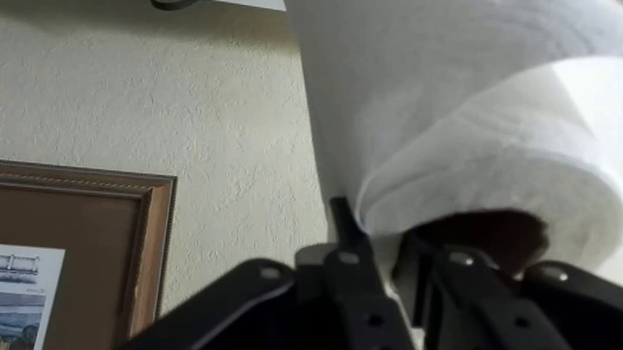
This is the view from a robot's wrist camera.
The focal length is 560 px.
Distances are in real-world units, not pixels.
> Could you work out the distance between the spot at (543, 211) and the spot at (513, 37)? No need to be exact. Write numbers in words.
four centimetres
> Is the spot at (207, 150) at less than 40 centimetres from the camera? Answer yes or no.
no
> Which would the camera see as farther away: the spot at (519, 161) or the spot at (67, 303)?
the spot at (67, 303)
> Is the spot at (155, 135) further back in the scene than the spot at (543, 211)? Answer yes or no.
yes
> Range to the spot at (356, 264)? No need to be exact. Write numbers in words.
thirteen centimetres
